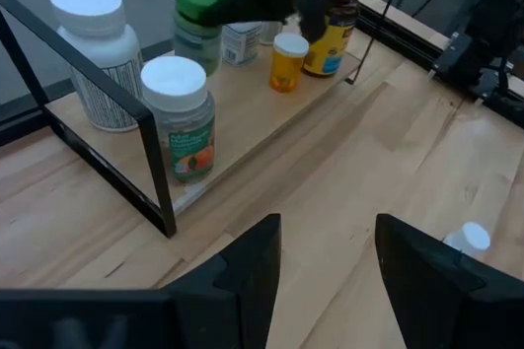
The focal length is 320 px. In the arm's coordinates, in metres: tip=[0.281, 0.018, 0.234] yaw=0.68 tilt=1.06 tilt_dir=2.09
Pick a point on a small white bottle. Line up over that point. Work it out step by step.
Small white bottle: at (469, 240)
Going straight down, the gripper lands: below the picture
Error right in the picture ≈ 0.224 m
Error up in the picture ≈ 0.110 m
Picture right, in the arm's axes = (cos(yaw), sin(yaw)) = (cos(0.68), sin(0.68)) = (0.778, 0.629)
Picture up, in the arm's axes = (-sin(yaw), cos(yaw)) = (-0.629, 0.778)
Move = error right × picture right + error up × picture up = 0.224 × (0.778, 0.629) + 0.110 × (-0.629, 0.778) = (0.105, 0.226) m
New position = tip + move = (0.281, 0.018) + (0.105, 0.226) = (0.386, 0.244) m
Distance to move = √(0.105² + 0.226²) = 0.249 m
Lined up already (within 0.02 m)? 0.249 ≥ 0.02, so no
